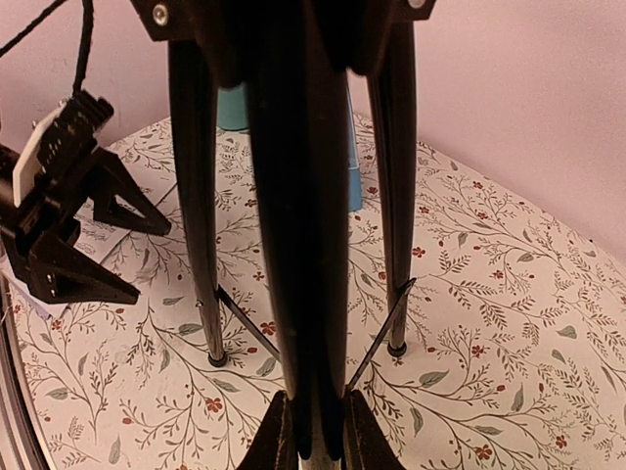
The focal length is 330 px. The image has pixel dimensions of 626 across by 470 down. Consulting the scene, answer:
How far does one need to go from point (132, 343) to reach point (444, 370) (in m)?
0.324

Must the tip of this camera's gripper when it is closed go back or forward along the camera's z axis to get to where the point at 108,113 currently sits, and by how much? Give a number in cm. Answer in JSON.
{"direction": "forward", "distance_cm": 5.9}

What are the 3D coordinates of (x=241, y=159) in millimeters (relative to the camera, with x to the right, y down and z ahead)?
(-123, -124, 542)

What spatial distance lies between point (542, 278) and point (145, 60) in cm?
85.8

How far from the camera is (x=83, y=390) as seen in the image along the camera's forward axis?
0.866ft

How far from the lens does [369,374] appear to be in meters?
0.292

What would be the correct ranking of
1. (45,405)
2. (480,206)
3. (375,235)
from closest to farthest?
(45,405) < (375,235) < (480,206)

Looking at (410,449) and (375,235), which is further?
(375,235)

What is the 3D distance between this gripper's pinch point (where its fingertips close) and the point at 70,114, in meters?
0.173

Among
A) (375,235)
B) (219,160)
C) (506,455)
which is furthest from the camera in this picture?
(219,160)

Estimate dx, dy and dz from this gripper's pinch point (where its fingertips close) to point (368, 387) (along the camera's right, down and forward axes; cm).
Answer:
(4.9, 9.0, 19.0)

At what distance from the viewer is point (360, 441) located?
6.4cm

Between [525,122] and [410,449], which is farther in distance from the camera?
[525,122]

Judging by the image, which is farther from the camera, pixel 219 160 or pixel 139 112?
pixel 139 112

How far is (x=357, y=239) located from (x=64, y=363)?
38.6 centimetres

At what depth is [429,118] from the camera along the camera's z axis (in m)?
0.550

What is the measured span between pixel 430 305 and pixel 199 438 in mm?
270

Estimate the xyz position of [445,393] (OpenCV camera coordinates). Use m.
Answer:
(0.124, 0.151, 0.273)

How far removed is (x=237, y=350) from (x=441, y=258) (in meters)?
0.260

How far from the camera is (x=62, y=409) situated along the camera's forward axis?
0.802ft

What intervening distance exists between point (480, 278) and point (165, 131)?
0.637 meters

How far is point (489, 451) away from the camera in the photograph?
22.7cm

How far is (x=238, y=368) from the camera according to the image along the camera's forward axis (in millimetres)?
297

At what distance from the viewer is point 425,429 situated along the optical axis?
250 millimetres

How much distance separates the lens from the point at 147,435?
0.795ft

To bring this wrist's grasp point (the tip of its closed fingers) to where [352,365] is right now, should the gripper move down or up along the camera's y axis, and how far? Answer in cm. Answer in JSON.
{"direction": "down", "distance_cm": 7.3}

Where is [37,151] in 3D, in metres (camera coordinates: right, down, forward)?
(-0.154, -0.046, 0.138)
